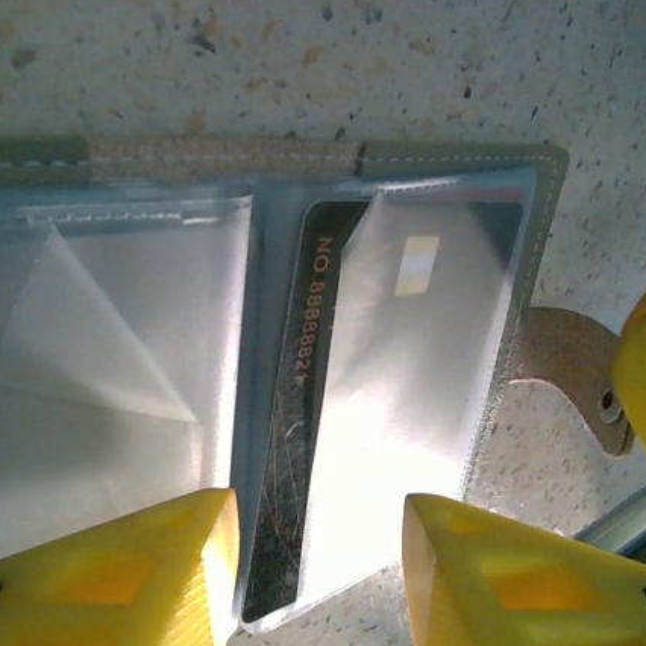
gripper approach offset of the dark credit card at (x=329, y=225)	1.7 centimeters.
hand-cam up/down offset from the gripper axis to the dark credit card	4.3 centimeters up.
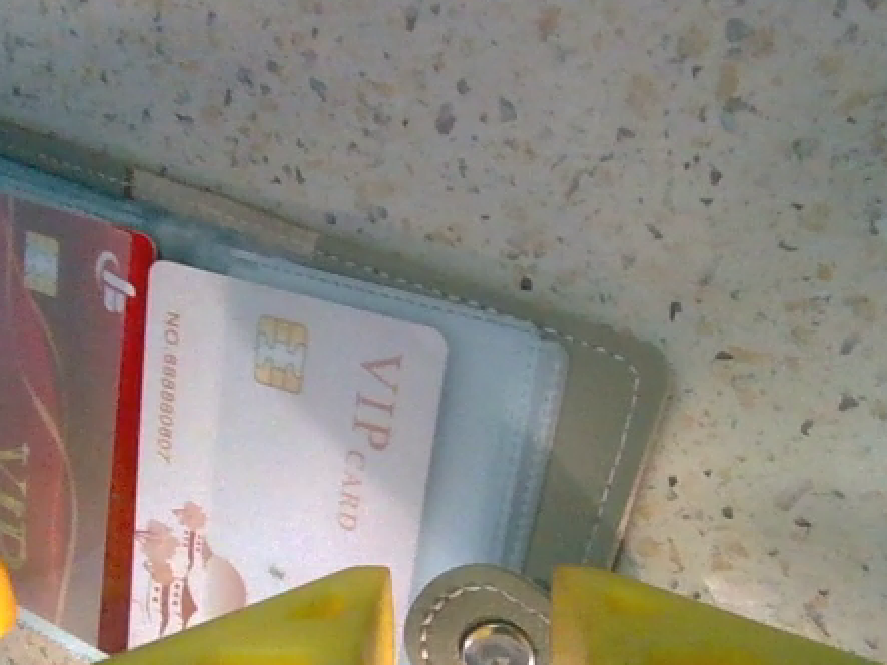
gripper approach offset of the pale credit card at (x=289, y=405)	4.1 centimeters.
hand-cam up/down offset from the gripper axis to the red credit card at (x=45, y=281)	1.2 centimeters up.
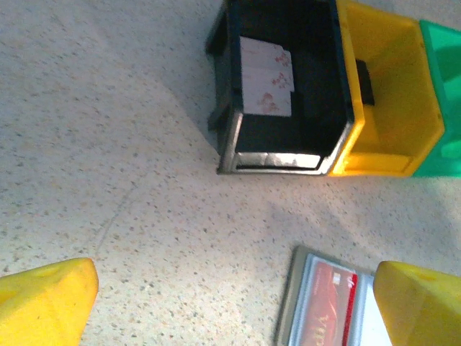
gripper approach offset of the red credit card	11.4 centimeters.
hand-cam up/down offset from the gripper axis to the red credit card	18.7 centimeters down.
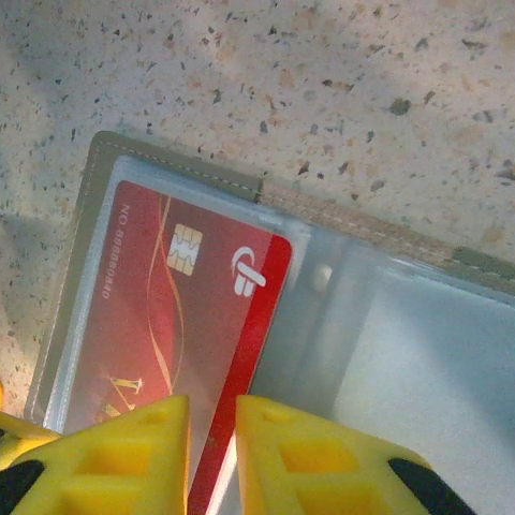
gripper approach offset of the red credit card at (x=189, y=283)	2.2 centimeters.
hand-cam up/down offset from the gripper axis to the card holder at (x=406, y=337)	2.6 centimeters up.
